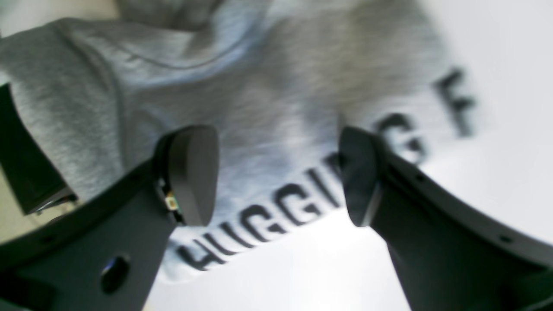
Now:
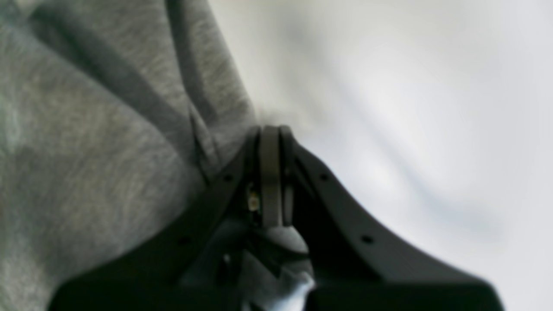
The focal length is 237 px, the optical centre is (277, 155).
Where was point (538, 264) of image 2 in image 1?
out of view
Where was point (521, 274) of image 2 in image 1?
out of view
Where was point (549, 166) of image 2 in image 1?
out of view
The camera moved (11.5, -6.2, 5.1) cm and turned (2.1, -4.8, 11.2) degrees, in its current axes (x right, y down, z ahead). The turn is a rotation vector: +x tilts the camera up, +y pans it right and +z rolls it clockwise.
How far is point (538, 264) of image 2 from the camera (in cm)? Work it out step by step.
Same point in image 1: out of view, so can't triangulate
Estimated depth: about 10.2 cm
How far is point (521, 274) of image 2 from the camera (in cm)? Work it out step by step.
Same point in image 1: out of view, so can't triangulate
Estimated depth: about 10.3 cm
